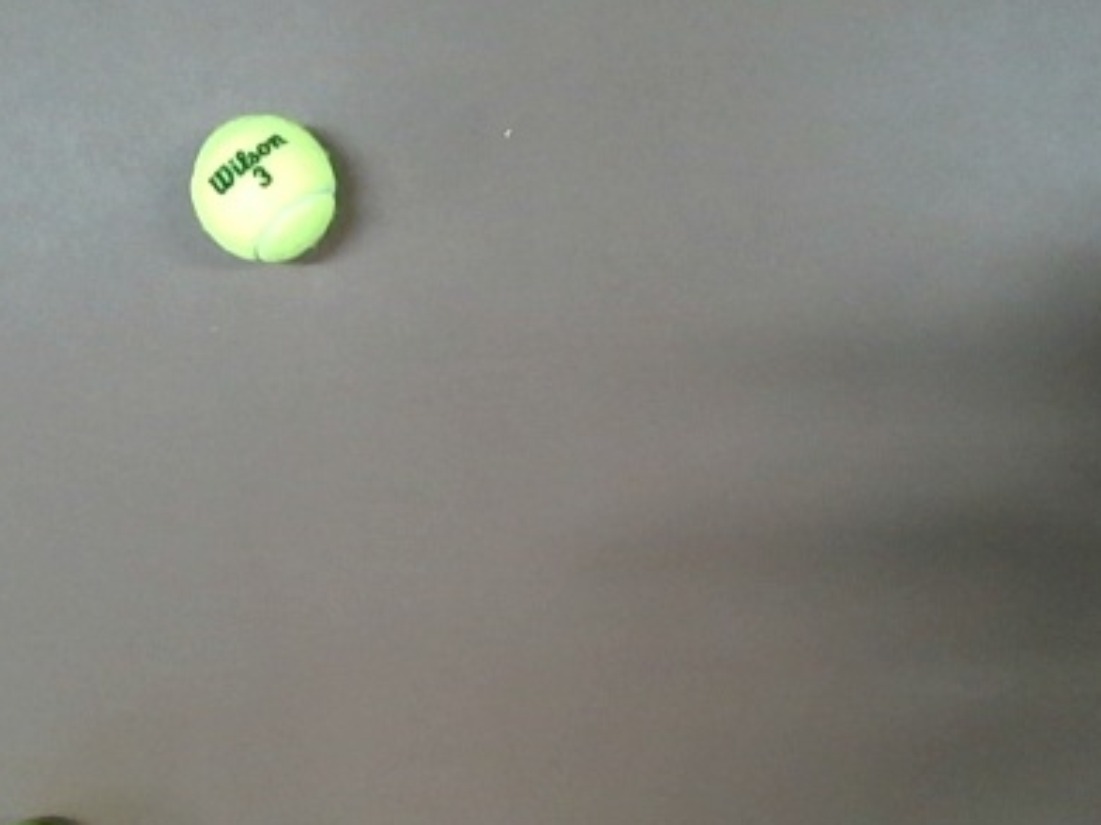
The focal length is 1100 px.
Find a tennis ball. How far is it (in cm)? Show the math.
Location: (266, 181)
Edge pixels: (263, 116), (263, 260)
Size in the image = 260 - 116 = 144 px
Real size ~ 6.5 cm
Depth = focal length * real size / size in the image = 1100 * 6.5 / 144 = 49.7 cm
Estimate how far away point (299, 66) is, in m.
0.545
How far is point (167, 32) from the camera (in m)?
0.541
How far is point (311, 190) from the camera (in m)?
0.512
